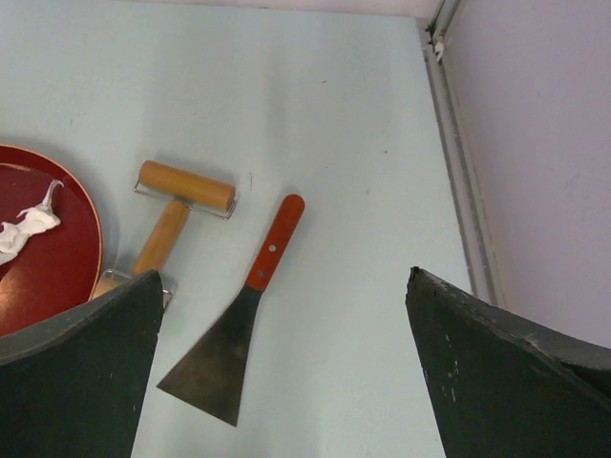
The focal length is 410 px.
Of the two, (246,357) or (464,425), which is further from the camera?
(246,357)

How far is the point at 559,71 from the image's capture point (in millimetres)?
411

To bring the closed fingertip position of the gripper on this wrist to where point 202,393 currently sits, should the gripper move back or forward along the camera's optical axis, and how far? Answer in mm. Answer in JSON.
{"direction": "forward", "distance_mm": 230}

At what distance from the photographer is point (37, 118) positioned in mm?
493

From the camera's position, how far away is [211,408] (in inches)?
14.76

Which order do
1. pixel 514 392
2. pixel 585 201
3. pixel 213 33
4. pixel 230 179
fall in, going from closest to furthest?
1. pixel 514 392
2. pixel 585 201
3. pixel 230 179
4. pixel 213 33

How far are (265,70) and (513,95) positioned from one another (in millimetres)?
313

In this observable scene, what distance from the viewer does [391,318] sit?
16.96 inches

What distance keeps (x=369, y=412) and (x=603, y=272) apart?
0.237m

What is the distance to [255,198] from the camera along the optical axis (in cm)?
47.5

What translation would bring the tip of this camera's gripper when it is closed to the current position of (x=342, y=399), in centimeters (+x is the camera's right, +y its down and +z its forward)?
(4.2, 14.4, 24.1)

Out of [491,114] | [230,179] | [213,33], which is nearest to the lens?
[230,179]

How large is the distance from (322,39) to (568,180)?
1.259 ft

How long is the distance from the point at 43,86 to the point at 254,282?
38.8 centimetres

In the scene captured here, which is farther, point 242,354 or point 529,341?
point 242,354

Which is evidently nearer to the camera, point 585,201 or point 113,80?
point 585,201

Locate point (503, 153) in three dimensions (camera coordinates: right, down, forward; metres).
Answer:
(0.235, -0.090, 0.499)

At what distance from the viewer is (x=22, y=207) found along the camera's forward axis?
43.6 centimetres

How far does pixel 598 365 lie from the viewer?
0.216ft

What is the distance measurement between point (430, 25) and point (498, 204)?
0.339m

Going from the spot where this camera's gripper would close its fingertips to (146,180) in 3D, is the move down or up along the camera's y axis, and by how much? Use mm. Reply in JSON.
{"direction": "up", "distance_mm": 71}

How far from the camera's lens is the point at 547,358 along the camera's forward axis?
75 millimetres

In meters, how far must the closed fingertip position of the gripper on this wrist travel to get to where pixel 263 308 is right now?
0.281

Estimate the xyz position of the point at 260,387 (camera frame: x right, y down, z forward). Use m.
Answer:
(-0.044, 0.151, 0.387)

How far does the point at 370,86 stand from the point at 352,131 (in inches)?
3.43

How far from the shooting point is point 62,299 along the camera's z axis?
1.305 feet

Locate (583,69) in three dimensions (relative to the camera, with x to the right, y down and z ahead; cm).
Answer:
(25.1, -14.5, 38.1)
